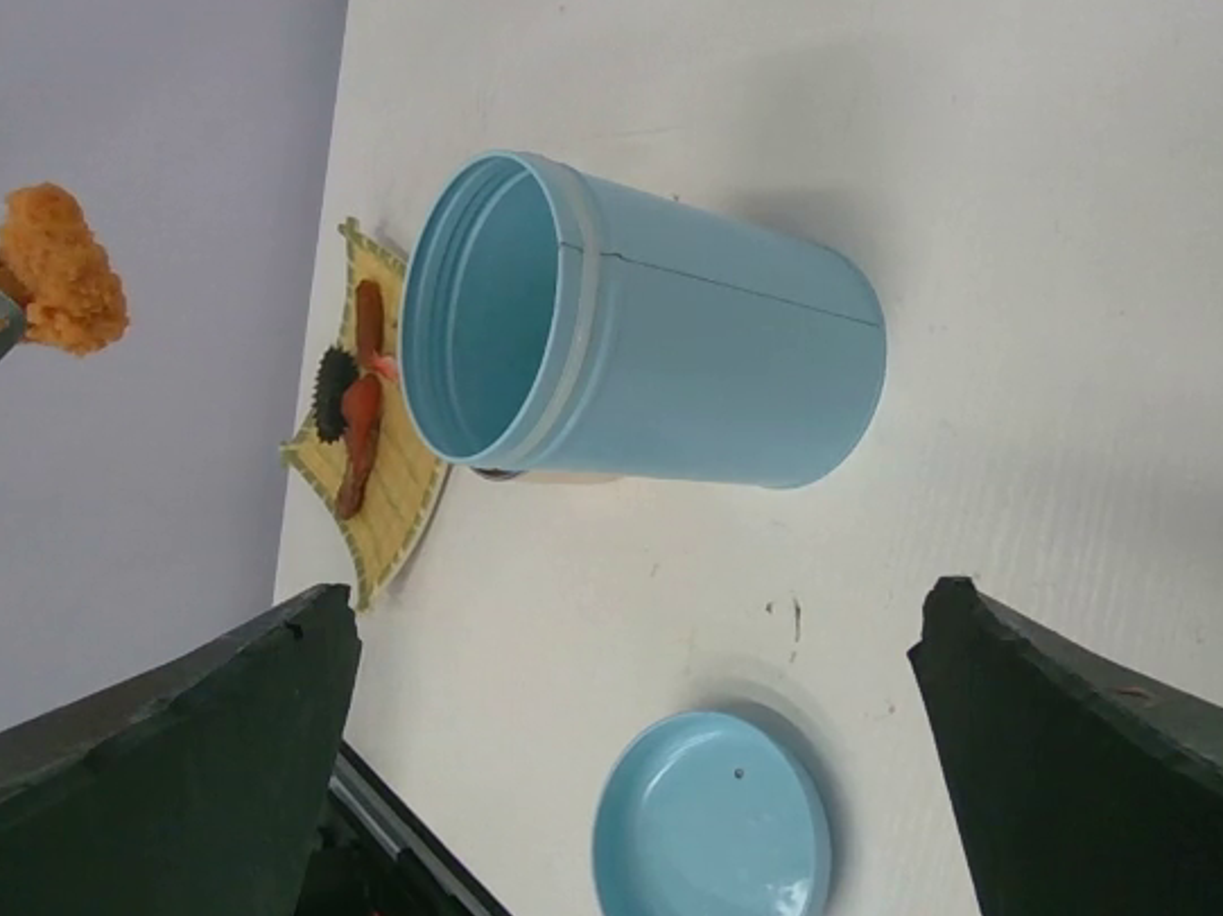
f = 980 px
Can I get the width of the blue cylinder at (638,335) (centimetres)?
9.5 centimetres
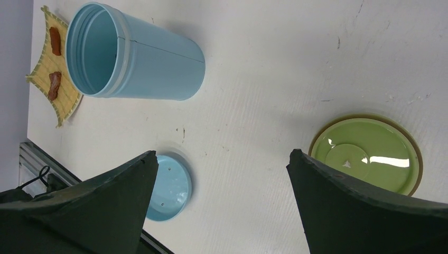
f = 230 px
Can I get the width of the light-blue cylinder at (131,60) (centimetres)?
9.7 centimetres
